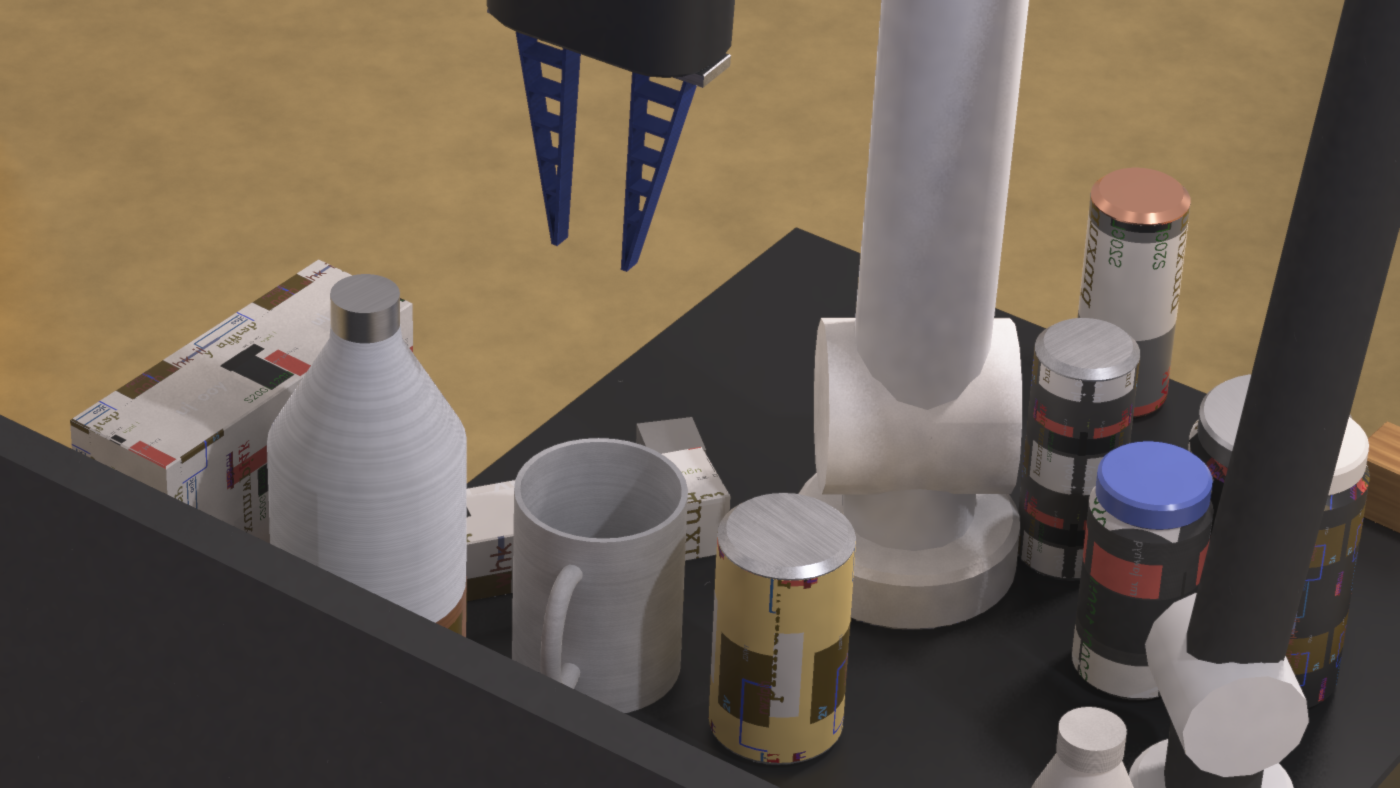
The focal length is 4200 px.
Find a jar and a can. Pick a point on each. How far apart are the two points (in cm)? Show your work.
Jar: pixel (1138, 559), depth ≈ 203.8 cm
Can: pixel (1137, 268), depth ≈ 222.8 cm
Difference across the image ≈ 14.8 cm
Depth difference = 222.8 - 203.8 = 19.0 cm
Total distance = √(difference across the image² + depth difference²) = √(14.8² + 19.0²) = 24.1 cm
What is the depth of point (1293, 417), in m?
1.846
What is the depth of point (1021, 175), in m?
3.623
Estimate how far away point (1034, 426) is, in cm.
212.9
